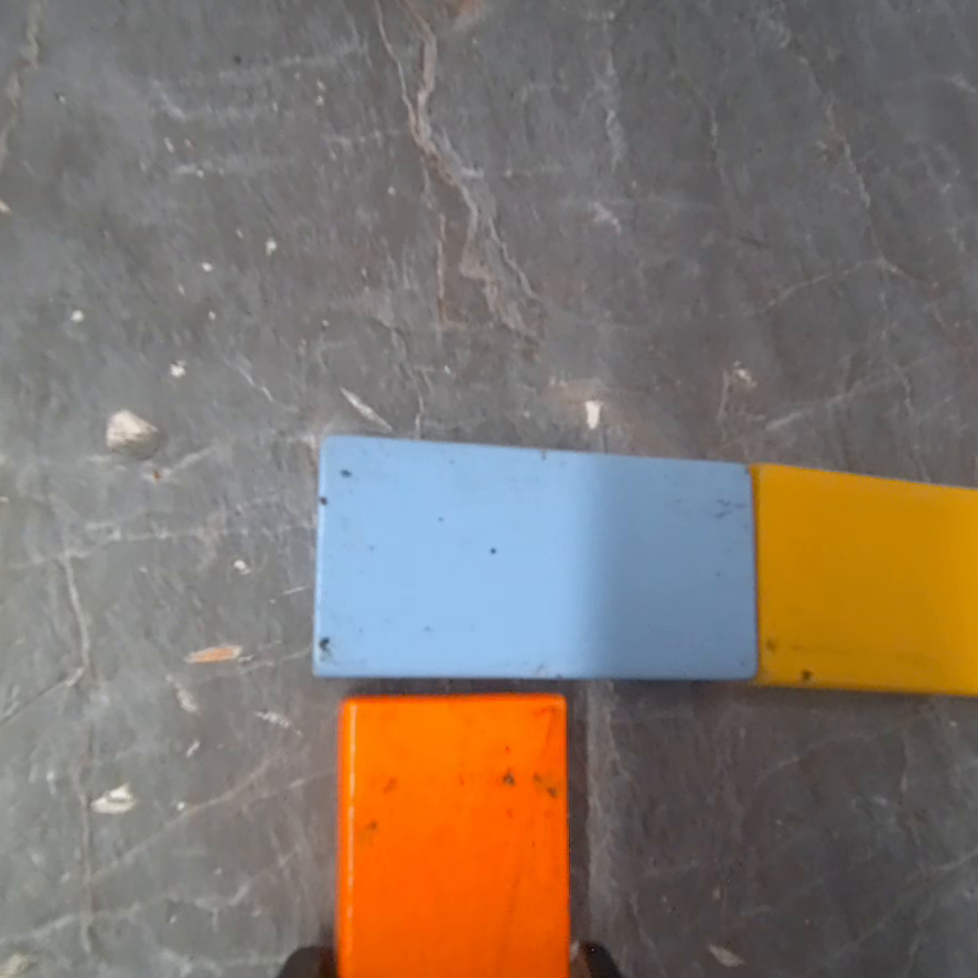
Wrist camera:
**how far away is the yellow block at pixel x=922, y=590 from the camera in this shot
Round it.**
approx. 4 in

